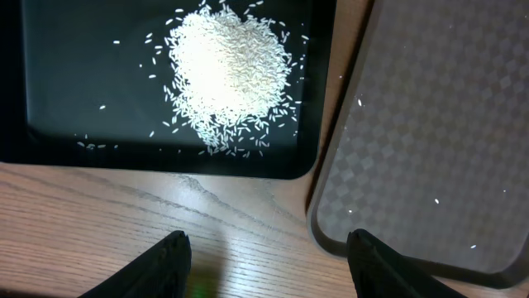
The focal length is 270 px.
[INFO] the black tray at (x=76, y=73) forward offset from fingertips along the gripper's pointing direction: 172 mm.
[INFO] the black tray at (x=76, y=73) vertical displacement from gripper boresight, wrist camera: 29 mm up.
